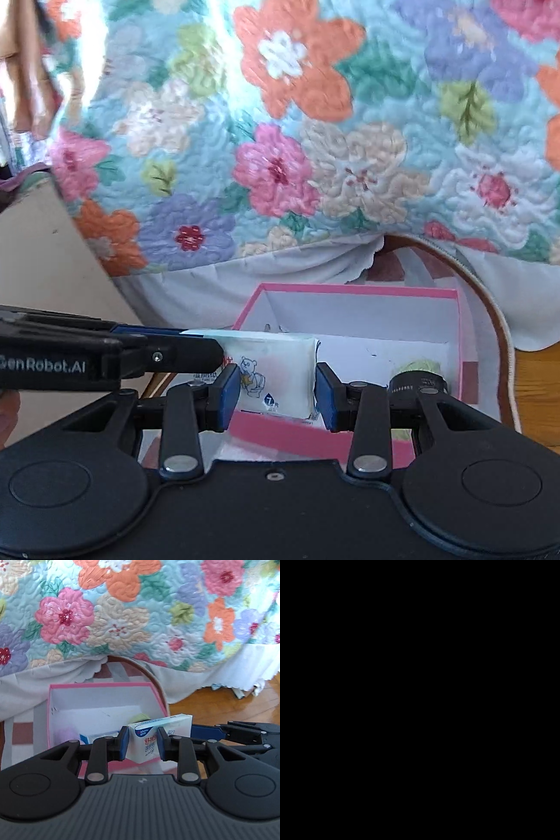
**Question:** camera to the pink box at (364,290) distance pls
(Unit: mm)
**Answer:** 414 mm

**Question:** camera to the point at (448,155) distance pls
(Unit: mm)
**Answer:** 289 mm

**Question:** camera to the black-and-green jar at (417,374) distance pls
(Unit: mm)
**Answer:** 325 mm

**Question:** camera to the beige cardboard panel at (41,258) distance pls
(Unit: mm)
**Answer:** 352 mm

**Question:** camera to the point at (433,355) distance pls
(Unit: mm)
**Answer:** 415 mm

